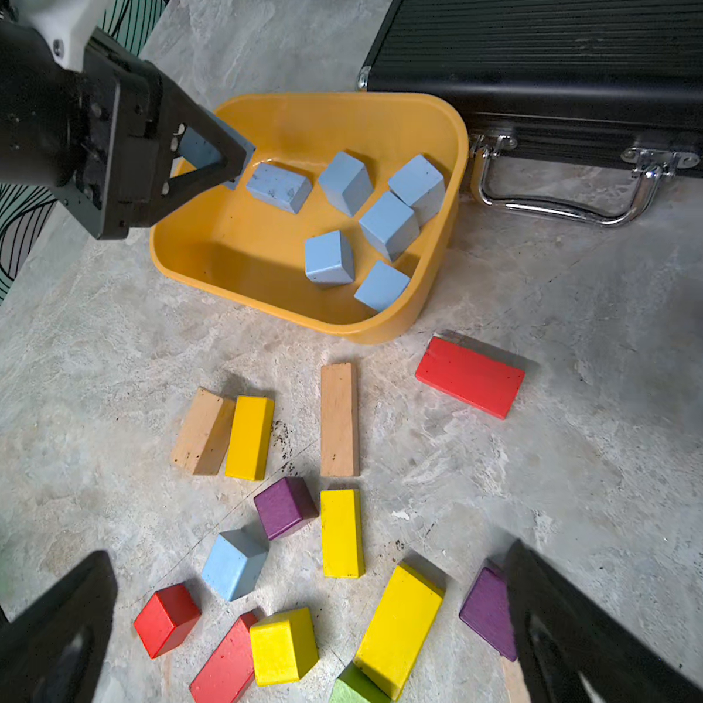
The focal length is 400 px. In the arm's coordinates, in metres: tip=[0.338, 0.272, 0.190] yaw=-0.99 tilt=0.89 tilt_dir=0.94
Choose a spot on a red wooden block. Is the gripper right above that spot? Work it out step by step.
Red wooden block: at (475, 379)
Where the gripper would land: (416, 531)
Offset right in the picture ≈ 0.047 m
Offset up in the picture ≈ 0.084 m
Picture right, in the arm's axes = (cos(yaw), sin(yaw)) = (cos(-0.99), sin(-0.99)) = (0.549, -0.836)
Picture up, in the arm's axes = (-sin(yaw), cos(yaw)) = (0.836, 0.549)
Move = offset right · picture right + offset up · picture up = 0.047 · (0.549, -0.836) + 0.084 · (0.836, 0.549) = (0.096, 0.007) m
New position = tip + move = (0.338, 0.272) + (0.096, 0.007) = (0.434, 0.279) m
Distance to move = √(0.096² + 0.007²) = 0.096 m
Lined up (within 0.02 m)? 0.096 ≥ 0.02, so no
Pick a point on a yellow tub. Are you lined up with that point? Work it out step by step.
Yellow tub: at (226, 245)
Where the gripper would land: (416, 531)
Offset right in the picture ≈ -0.155 m
Offset up in the picture ≈ 0.231 m
Picture right, in the arm's axes = (cos(yaw), sin(yaw)) = (cos(-0.99), sin(-0.99)) = (0.549, -0.836)
Picture up, in the arm's axes = (-sin(yaw), cos(yaw)) = (0.836, 0.549)
Move = offset right · picture right + offset up · picture up = -0.155 · (0.549, -0.836) + 0.231 · (0.836, 0.549) = (0.108, 0.256) m
New position = tip + move = (0.338, 0.272) + (0.108, 0.256) = (0.446, 0.528) m
Distance to move = √(0.108² + 0.256²) = 0.278 m
Lined up (within 0.02 m)? 0.278 ≥ 0.02, so no
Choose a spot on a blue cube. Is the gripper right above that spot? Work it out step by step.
Blue cube: at (238, 555)
Where the gripper would land: (416, 531)
Offset right in the picture ≈ -0.115 m
Offset up in the picture ≈ -0.017 m
Picture right, in the arm's axes = (cos(yaw), sin(yaw)) = (cos(-0.99), sin(-0.99)) = (0.549, -0.836)
Picture up, in the arm's axes = (-sin(yaw), cos(yaw)) = (0.836, 0.549)
Move = offset right · picture right + offset up · picture up = -0.115 · (0.549, -0.836) + (-0.017) · (0.836, 0.549) = (-0.077, 0.087) m
New position = tip + move = (0.338, 0.272) + (-0.077, 0.087) = (0.261, 0.359) m
Distance to move = √((-0.077)² + 0.087²) = 0.116 m
Lined up (within 0.02 m)? 0.116 ≥ 0.02, so no
